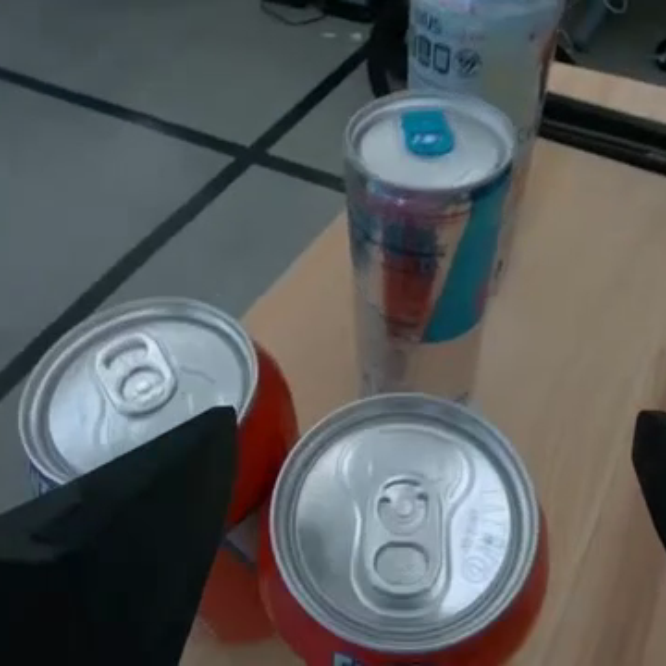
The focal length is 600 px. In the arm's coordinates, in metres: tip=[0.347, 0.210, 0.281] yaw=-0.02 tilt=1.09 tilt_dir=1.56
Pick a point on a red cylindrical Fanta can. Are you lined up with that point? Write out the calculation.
Red cylindrical Fanta can: pixel (158, 361)
Going straight down, the gripper lands at: (449, 501)
Gap right in the image: about -0.072 m
Gap up in the image: about 0.040 m
Image right, in the arm's axes = (cos(yaw), sin(yaw)) = (cos(-0.02), sin(-0.02)) = (1.000, -0.020)
Image up, in the arm's axes = (-sin(yaw), cos(yaw)) = (0.020, 1.000)
Move = gap right * image right + gap up * image up = -0.072 * (1.000, -0.020) + 0.040 * (0.020, 1.000) = (-0.071, 0.041) m
Target = tip + move = (0.347, 0.210) + (-0.071, 0.041) = (0.276, 0.251) m
Length of the move = sqrt((-0.071)^2 + 0.041^2) = 0.082 m
Lined up (within 0.02 m)? 0.082 >= 0.02, so no
